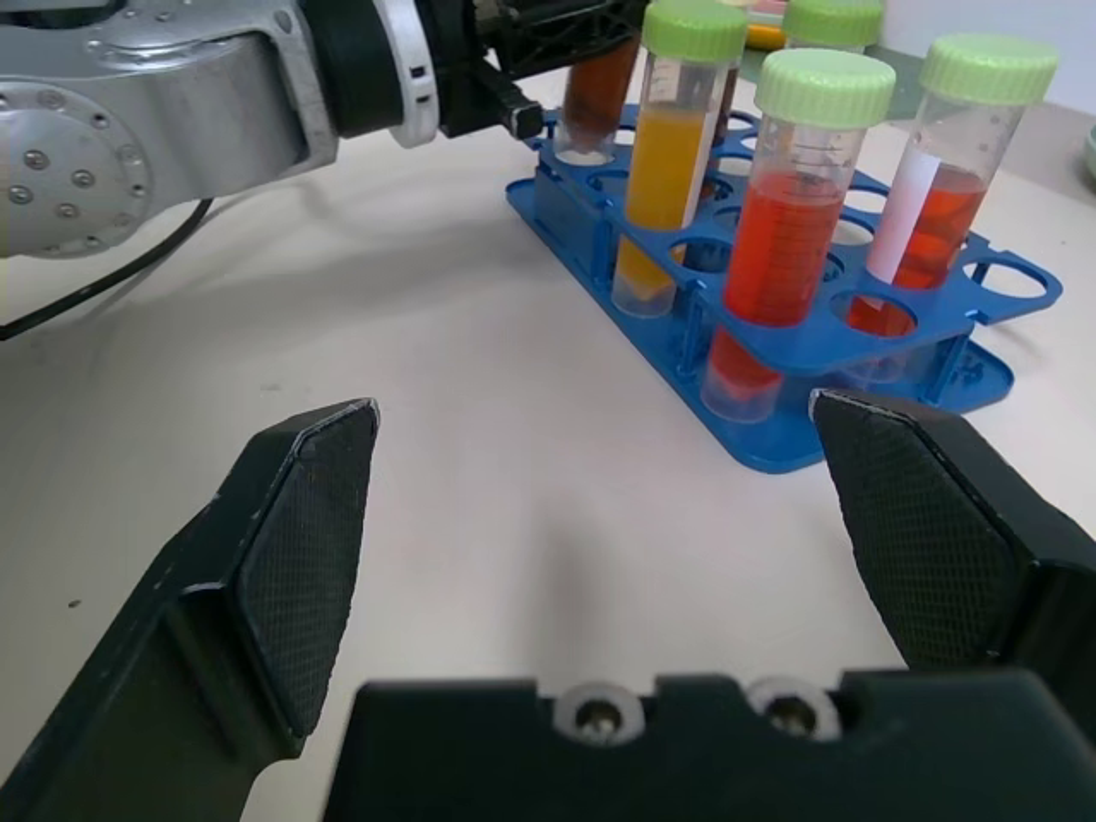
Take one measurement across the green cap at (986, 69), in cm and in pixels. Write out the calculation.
True size: about 3.4 cm
Edge pixels: (927, 61), (1052, 78)
Apparent size = sqrt((1052 - 927)^2 + (78 - 61)^2) = 126 px
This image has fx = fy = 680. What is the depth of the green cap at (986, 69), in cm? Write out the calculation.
Distance from the camera = focal length * true size / apparent size = 680 * 3.4 / 126 = 18.3 cm
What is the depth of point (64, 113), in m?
0.183
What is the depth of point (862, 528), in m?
0.089
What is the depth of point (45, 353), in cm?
25.7
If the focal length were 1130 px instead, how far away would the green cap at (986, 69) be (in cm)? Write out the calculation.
Distance from the camera = focal length * true size / apparent size = 1130 * 3.4 / 126 = 30.5 cm
